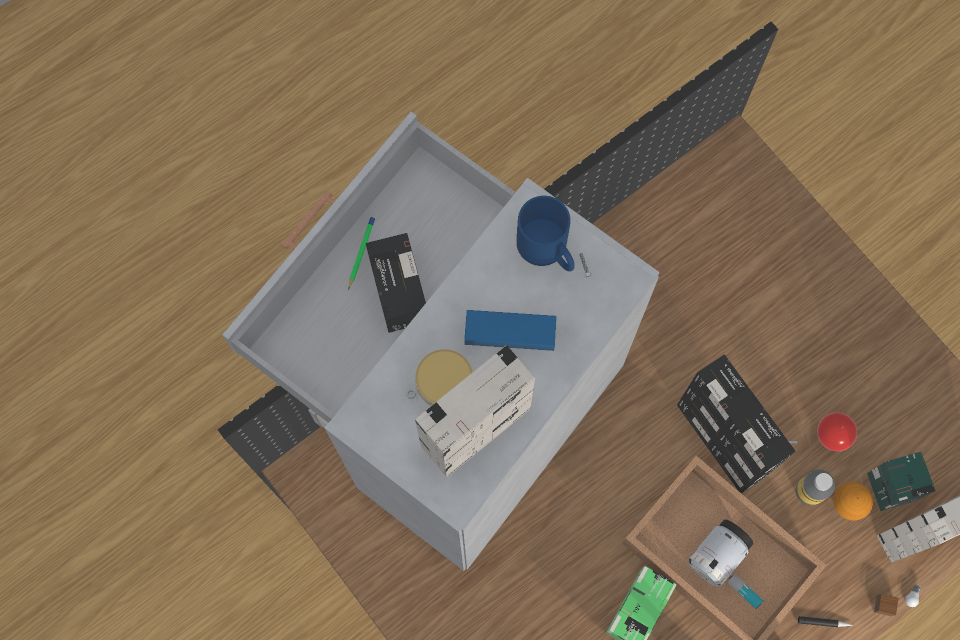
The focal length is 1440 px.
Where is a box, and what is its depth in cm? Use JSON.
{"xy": [641, 606], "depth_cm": 255.2}
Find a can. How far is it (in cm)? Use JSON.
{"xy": [440, 374], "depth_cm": 211.0}
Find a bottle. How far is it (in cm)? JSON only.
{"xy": [815, 487], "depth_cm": 258.4}
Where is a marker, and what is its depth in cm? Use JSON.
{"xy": [821, 622], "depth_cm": 260.3}
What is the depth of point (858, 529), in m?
2.661
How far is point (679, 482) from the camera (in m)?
2.609
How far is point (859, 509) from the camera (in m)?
2.610
